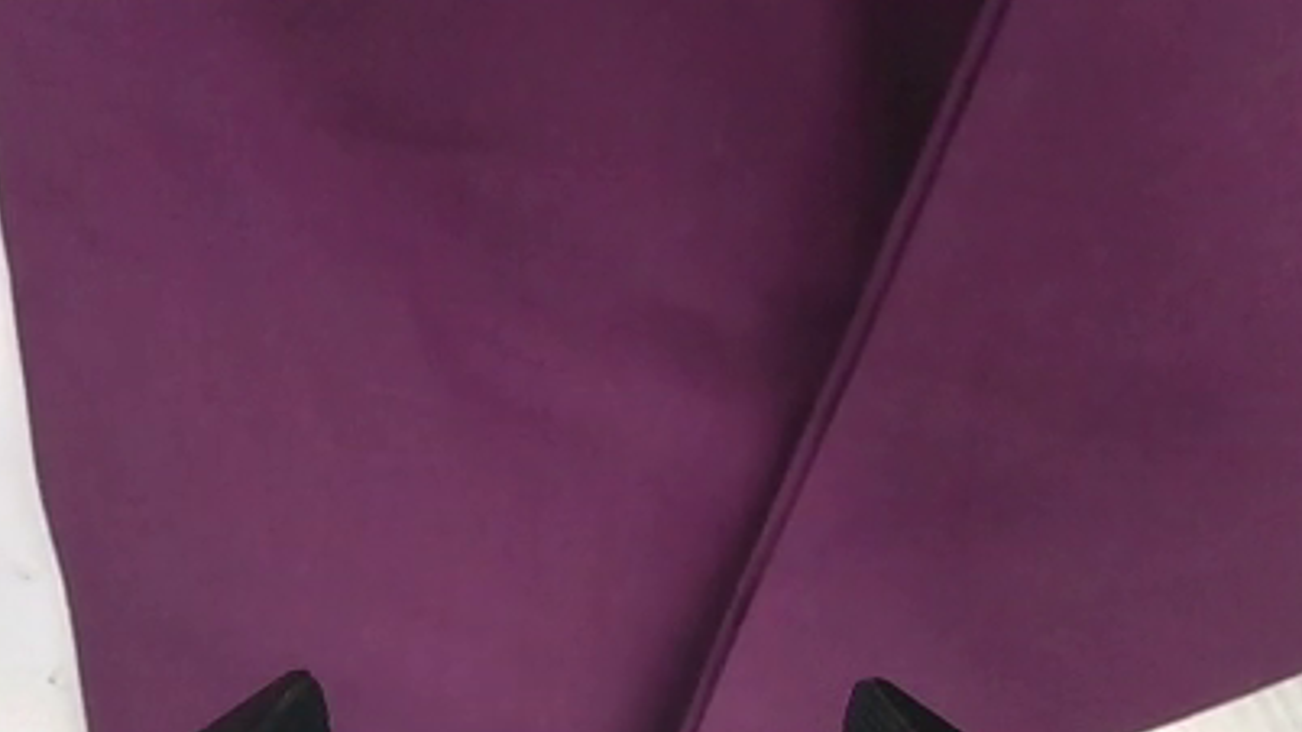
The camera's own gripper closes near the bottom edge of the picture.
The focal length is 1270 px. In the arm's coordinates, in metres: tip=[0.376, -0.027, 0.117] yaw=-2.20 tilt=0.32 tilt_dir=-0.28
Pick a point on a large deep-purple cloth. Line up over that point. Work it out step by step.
Large deep-purple cloth: at (675, 244)
Where the gripper would land: (648, 345)
Offset right in the picture ≈ 0.004 m
Offset up in the picture ≈ 0.020 m
Picture right, in the arm's axes = (cos(yaw), sin(yaw)) = (cos(-2.20), sin(-2.20)) = (-0.589, -0.808)
Picture up, in the arm's axes = (-sin(yaw), cos(yaw)) = (0.808, -0.589)
Move = offset right × picture right + offset up × picture up = 0.004 × (-0.589, -0.808) + 0.020 × (0.808, -0.589) = (0.014, -0.015) m
Target = tip + move = (0.376, -0.027) + (0.014, -0.015) = (0.390, -0.042) m
Length of the move = √(0.014² + (-0.015)²) = 0.021 m
Already lined up (within 0.02 m)? 0.021 ≥ 0.02, so no
